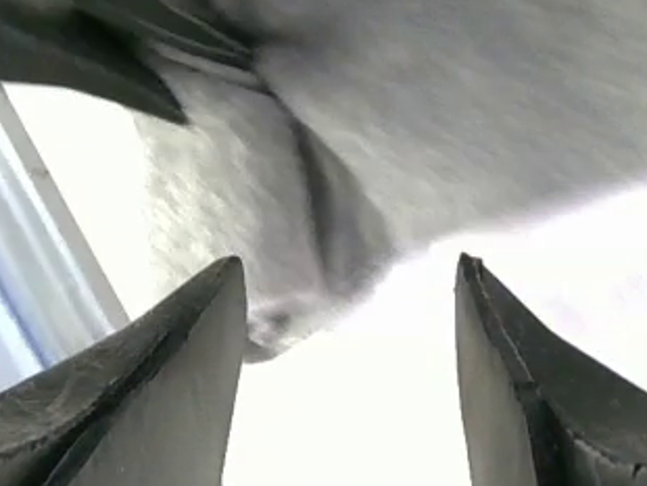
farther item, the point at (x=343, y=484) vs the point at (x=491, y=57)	point at (x=343, y=484)
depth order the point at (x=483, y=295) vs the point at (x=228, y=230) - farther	point at (x=228, y=230)
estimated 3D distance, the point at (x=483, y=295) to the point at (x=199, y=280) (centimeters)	4.6
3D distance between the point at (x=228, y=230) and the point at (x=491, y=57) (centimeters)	6.7
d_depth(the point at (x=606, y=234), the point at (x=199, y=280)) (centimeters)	2.3
